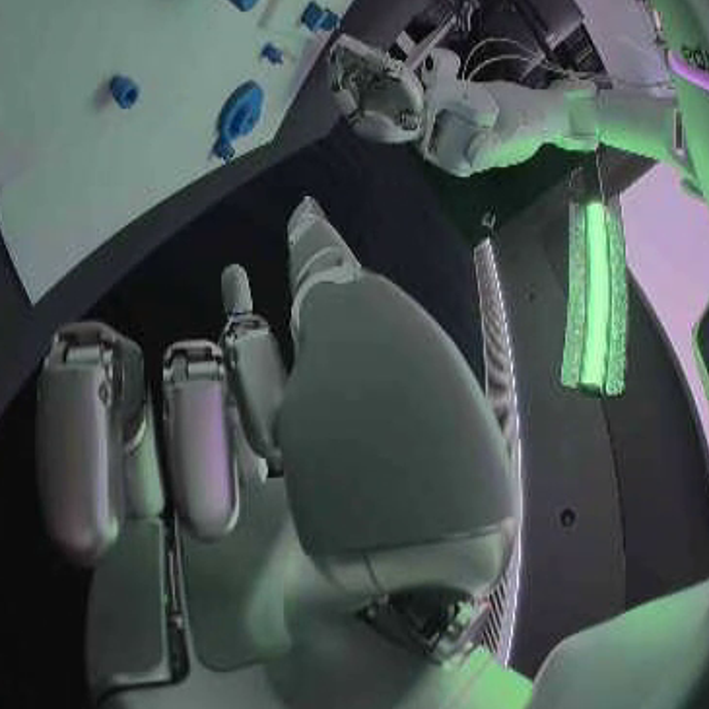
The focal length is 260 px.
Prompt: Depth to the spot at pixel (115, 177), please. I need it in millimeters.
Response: 122mm.

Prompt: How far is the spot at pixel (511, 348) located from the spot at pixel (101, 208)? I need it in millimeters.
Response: 2065mm.

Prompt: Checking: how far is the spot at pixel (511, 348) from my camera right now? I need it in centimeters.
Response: 172cm.

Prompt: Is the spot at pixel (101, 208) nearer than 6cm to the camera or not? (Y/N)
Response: N.

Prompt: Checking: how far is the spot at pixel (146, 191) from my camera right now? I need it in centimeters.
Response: 17cm.

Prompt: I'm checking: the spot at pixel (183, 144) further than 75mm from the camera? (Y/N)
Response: Y.

